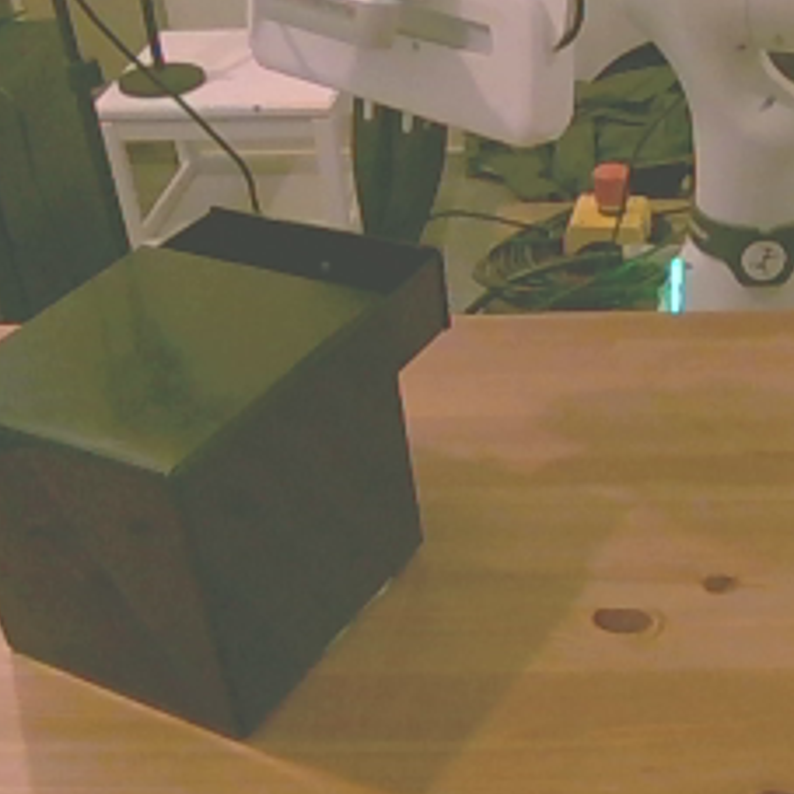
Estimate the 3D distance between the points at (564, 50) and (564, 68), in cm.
0.8
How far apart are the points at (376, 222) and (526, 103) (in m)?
0.133
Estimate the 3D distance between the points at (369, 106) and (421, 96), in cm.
4.6
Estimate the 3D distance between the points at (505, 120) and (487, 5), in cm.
5.4
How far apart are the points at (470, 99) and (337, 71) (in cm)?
9.1
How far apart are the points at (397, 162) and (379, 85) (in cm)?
4.1
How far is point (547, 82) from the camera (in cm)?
65.3
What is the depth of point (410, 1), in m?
0.680
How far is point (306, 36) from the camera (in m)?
0.726
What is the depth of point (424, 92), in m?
0.688
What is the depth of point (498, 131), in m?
0.667
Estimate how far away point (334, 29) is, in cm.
71.3
